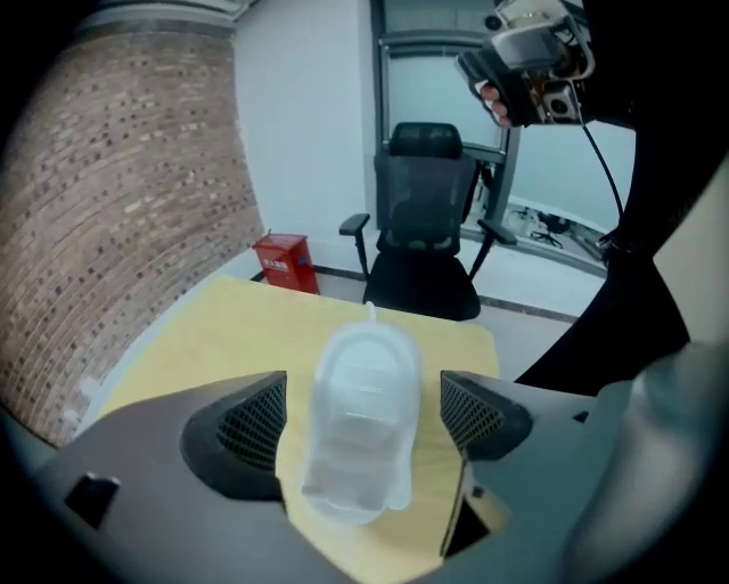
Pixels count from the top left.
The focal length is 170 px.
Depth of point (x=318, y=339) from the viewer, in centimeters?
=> about 21.6 cm
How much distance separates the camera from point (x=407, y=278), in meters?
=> about 0.754 m
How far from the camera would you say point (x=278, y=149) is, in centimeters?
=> about 98.7 cm
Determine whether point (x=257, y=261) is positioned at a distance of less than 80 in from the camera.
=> yes
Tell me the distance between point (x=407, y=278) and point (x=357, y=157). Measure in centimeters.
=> about 79.3 cm
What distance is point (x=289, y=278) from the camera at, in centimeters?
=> about 107.7 cm
